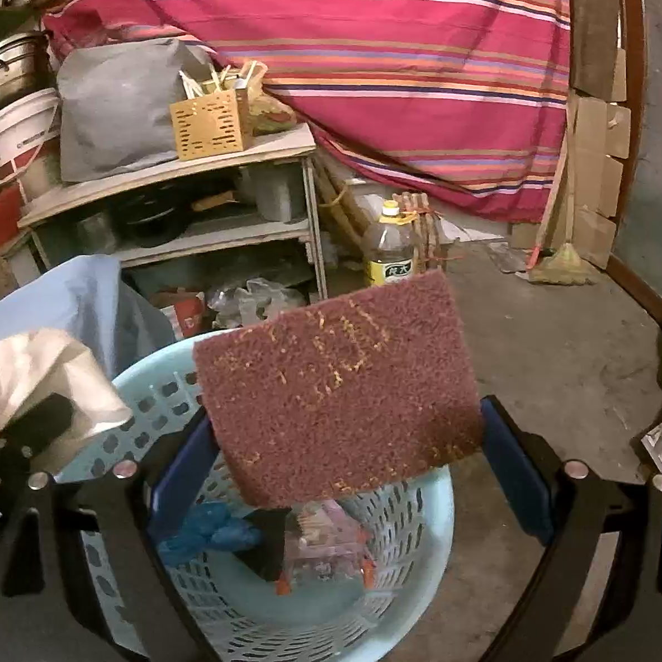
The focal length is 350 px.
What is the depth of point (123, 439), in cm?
21.1
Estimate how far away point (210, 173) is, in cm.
81.9
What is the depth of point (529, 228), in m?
1.29
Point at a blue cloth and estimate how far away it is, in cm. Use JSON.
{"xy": [82, 297], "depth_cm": 35.8}
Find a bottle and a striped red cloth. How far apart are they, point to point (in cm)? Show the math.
Bottle: at (389, 241), depth ≈ 97.5 cm
Striped red cloth: at (420, 55), depth ≈ 82.3 cm
Difference in the image plane ≈ 57.6 cm
Depth difference = 97.5 - 82.3 = 15.2 cm
Total distance = √(difference in the image plane² + depth difference²) = √(57.6² + 15.2²) = 59.6 cm
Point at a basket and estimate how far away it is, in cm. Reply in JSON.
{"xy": [212, 123], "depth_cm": 58.4}
